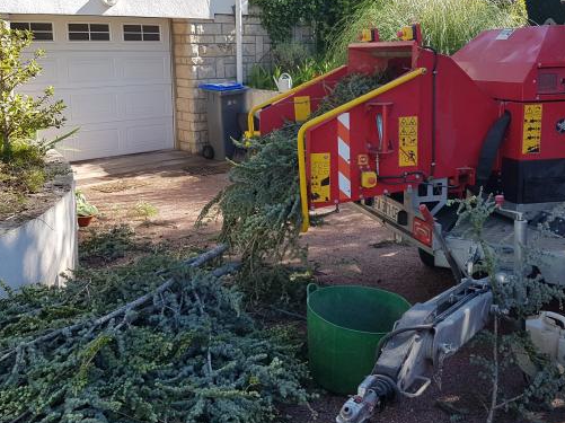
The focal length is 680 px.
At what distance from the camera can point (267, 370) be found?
3.62 m

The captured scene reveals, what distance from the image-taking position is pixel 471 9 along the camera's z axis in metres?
8.59

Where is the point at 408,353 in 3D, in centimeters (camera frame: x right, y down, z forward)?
(55, 62, 298)

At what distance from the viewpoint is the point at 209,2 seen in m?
10.4

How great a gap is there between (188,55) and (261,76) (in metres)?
1.16

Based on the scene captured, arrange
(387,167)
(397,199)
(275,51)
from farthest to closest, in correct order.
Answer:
1. (275,51)
2. (397,199)
3. (387,167)

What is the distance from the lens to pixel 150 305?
403 centimetres

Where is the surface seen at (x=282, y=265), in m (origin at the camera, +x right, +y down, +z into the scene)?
(0.00, 0.40, 5.07)

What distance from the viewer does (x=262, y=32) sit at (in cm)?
1107

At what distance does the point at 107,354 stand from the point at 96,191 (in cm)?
548

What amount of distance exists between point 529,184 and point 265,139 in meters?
1.86

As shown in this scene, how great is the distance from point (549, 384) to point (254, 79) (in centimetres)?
810

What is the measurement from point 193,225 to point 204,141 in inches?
152

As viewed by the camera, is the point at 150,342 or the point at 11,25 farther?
the point at 11,25

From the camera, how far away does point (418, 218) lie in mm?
4456

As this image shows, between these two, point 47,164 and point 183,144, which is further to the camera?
point 183,144

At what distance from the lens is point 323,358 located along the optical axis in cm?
384

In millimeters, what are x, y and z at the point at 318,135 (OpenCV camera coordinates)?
(213, -446, 3969)

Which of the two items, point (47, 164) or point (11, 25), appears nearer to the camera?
point (47, 164)

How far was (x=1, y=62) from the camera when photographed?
20.6 ft

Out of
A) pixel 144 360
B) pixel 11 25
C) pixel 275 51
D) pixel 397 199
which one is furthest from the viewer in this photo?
pixel 275 51

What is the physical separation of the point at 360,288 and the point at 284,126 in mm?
1430

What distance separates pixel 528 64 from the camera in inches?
170
